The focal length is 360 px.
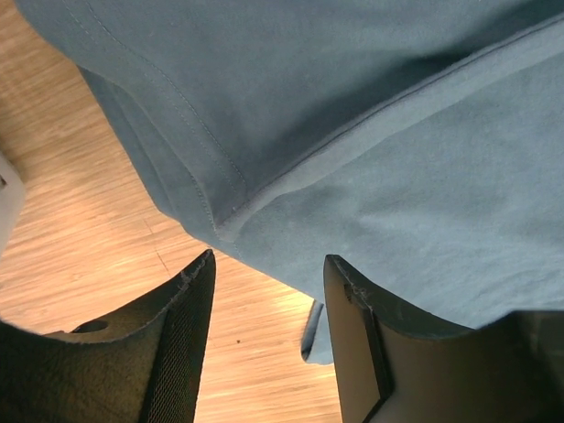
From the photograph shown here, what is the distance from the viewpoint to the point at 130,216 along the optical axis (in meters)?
0.20

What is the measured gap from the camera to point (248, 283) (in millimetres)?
234

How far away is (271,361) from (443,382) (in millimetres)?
255

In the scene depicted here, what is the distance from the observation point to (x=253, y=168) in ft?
0.59

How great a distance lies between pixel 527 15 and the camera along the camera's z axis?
5.52 inches

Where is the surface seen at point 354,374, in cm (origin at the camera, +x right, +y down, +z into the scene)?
(1.9, 4.2, 9.2)

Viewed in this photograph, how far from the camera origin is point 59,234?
0.21 m

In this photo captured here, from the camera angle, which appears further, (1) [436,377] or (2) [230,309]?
(2) [230,309]

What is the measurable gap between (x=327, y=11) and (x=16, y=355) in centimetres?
14.8

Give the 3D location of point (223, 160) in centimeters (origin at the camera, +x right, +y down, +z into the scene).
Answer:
(-2.9, -2.5, 18.0)

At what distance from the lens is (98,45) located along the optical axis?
0.14 m

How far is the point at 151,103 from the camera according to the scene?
161 millimetres

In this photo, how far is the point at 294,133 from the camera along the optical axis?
0.561ft

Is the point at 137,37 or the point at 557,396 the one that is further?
the point at 137,37

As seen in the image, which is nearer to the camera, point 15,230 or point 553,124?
point 553,124

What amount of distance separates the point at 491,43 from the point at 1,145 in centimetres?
23.1

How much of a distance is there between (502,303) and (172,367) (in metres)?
0.23

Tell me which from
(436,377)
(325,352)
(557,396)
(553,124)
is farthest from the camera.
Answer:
(325,352)

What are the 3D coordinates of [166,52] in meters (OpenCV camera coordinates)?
(-0.048, -0.065, 0.147)

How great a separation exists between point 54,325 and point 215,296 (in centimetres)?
13.1

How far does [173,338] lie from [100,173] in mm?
136

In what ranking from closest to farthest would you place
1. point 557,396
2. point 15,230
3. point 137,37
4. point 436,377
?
point 557,396
point 436,377
point 137,37
point 15,230

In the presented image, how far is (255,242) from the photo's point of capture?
208 mm
